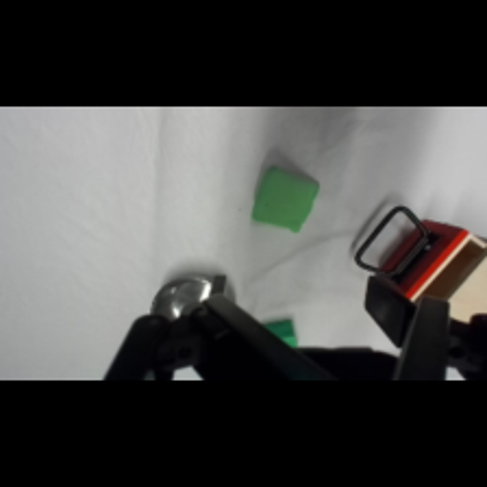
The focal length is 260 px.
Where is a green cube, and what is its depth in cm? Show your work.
Location: (285, 201)
Opposite edges: (275, 225), (294, 174)
Span in the image = √((294 − 275)² + (225 − 174)²) = 54 px
Real span ≈ 7.8 cm
Depth = focal length × real span / span in the image = 260 × 7.8 / 54 = 37.6 cm
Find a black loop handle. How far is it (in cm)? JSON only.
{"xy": [425, 231], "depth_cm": 38.7}
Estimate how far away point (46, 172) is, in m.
0.44
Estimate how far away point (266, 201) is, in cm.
36.8
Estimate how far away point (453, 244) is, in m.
0.34
